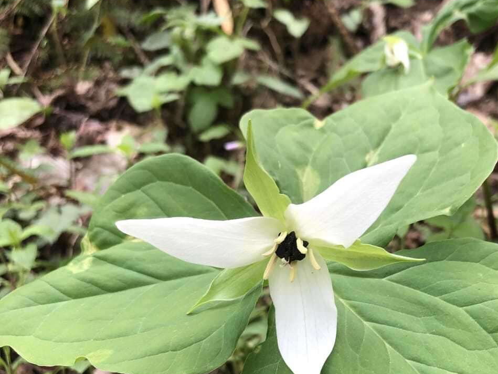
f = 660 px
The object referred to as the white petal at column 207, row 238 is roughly 43 mm long.
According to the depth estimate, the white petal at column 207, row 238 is 179 mm from the camera.
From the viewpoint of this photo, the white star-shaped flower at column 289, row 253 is 191 mm away.
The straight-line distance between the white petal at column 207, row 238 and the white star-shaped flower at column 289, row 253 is 26 mm.
